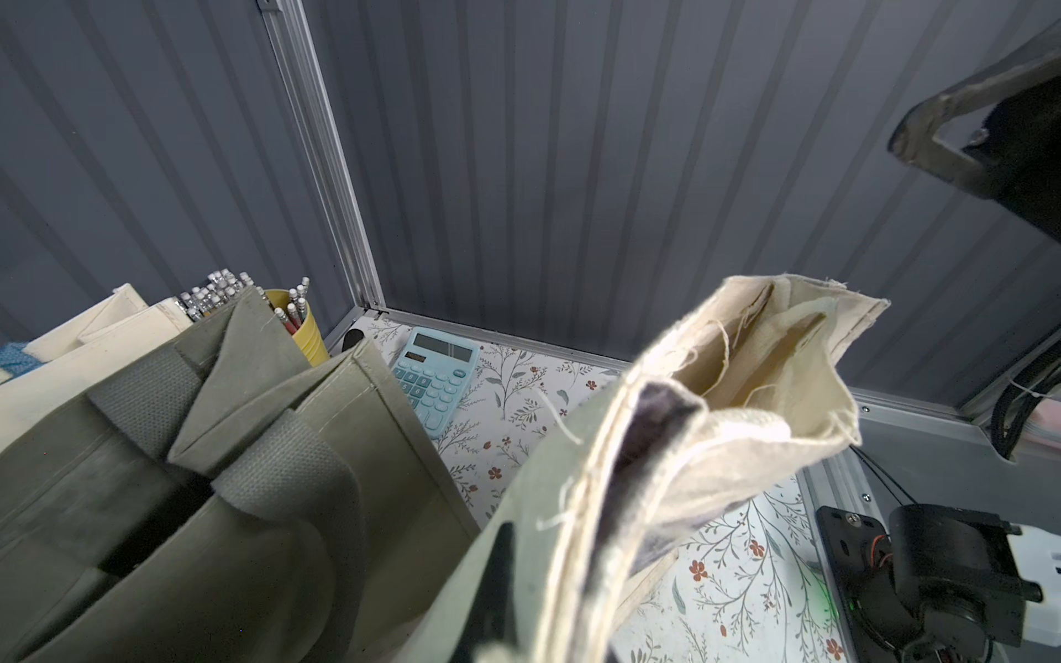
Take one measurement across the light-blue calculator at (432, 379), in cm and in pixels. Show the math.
Physical span ≈ 11.7 cm
Edges: (396, 361), (463, 395)
Span in the image = sqrt((463 - 396)^2 + (395 - 361)^2) = 75 px
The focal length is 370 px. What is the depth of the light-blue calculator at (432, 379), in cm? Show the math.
Distance from the camera = focal length * physical span / span in the image = 370 * 11.7 / 75 = 57.7 cm
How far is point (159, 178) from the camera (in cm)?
35.5
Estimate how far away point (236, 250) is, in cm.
44.2
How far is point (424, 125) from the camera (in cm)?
49.9
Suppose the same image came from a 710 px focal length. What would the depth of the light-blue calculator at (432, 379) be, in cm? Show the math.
Distance from the camera = focal length * physical span / span in the image = 710 * 11.7 / 75 = 110.8 cm
